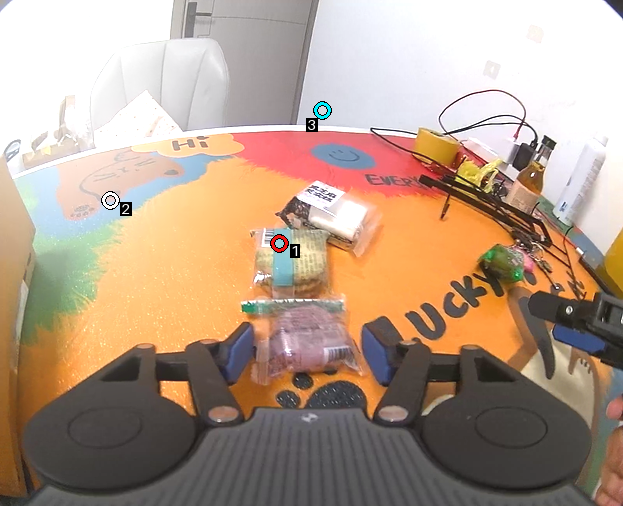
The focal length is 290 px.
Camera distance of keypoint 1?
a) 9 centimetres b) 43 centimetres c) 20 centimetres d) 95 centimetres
c)
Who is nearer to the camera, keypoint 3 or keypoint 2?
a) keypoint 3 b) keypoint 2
b)
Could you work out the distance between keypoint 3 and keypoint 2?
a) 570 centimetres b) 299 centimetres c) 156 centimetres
c)
